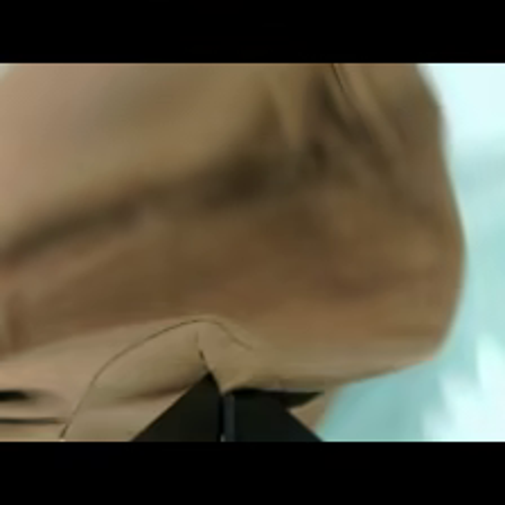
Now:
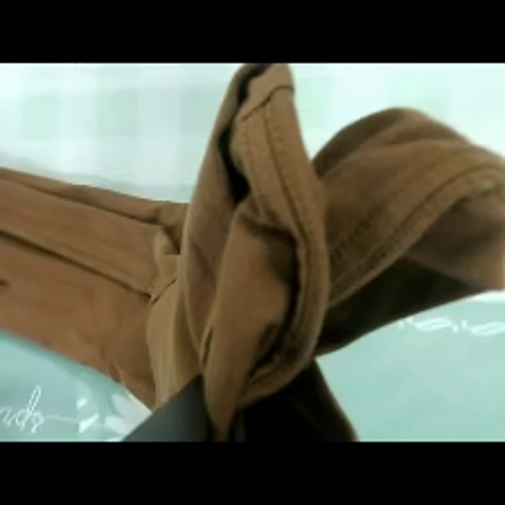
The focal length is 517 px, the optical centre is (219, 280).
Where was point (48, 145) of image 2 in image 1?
out of view
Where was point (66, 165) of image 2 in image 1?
out of view
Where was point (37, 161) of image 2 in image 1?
out of view
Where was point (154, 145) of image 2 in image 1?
out of view
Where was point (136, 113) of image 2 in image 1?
out of view
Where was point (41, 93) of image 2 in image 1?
out of view
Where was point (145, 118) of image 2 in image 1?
out of view
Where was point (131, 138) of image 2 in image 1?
out of view
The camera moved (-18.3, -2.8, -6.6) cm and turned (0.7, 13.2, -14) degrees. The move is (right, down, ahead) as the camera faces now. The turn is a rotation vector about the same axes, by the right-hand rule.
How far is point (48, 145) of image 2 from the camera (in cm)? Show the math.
Same point in image 1: out of view, so can't triangulate
Depth by eye ~ 43.9 cm
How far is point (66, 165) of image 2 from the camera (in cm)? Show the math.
Same point in image 1: out of view, so can't triangulate
Depth by eye ~ 43.3 cm
